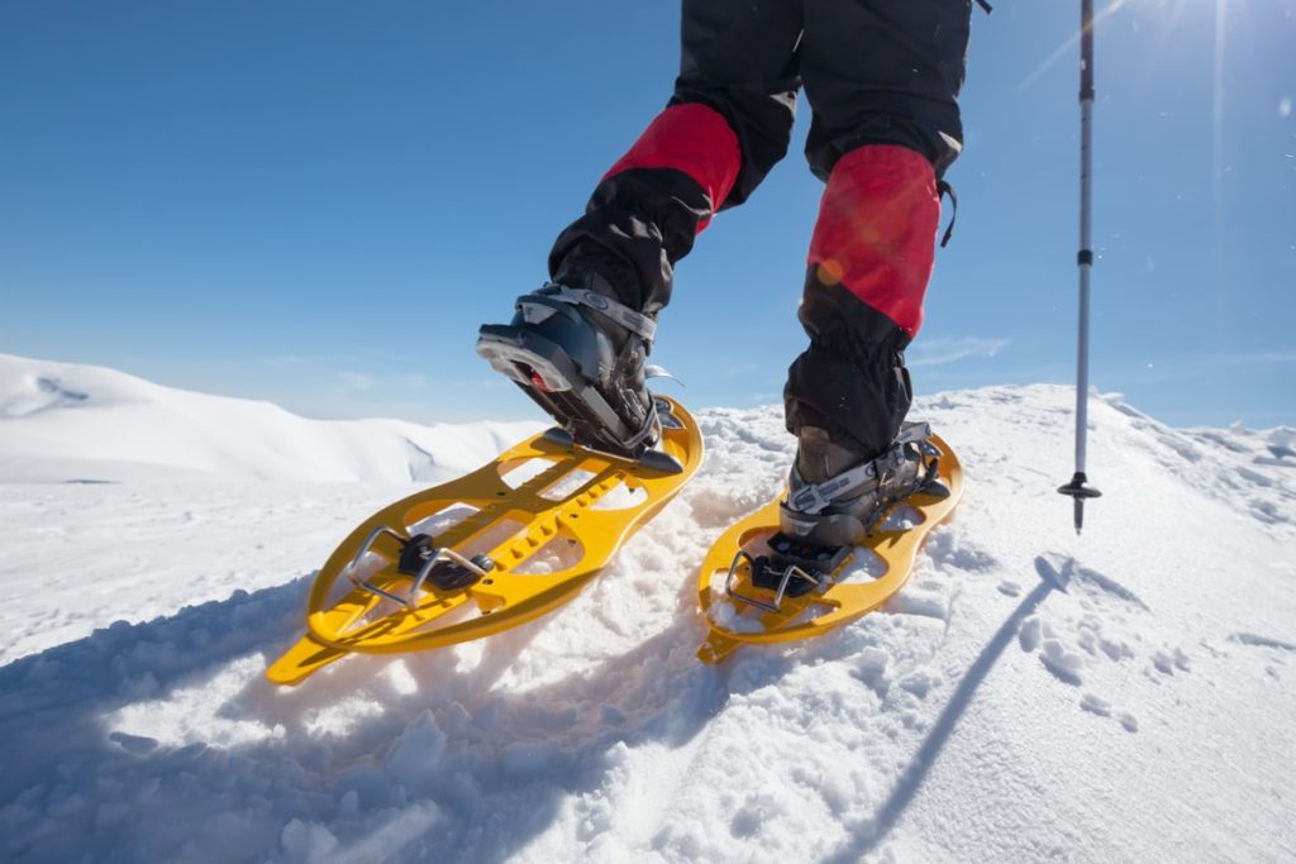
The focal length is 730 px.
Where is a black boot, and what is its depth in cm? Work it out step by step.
Pixel: (581, 364)
Opposite edges: (518, 300), (656, 440)
Apparent span = sqrt((656 - 518)^2 + (440 - 300)^2) = 197 px
Actual span ≈ 24.0 cm
Distance from the camera = focal length * actual span / apparent span = 730 * 24.0 / 197 = 88.9 cm
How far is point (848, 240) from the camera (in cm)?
87.7
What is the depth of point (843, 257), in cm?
87.7
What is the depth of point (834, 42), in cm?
91.6
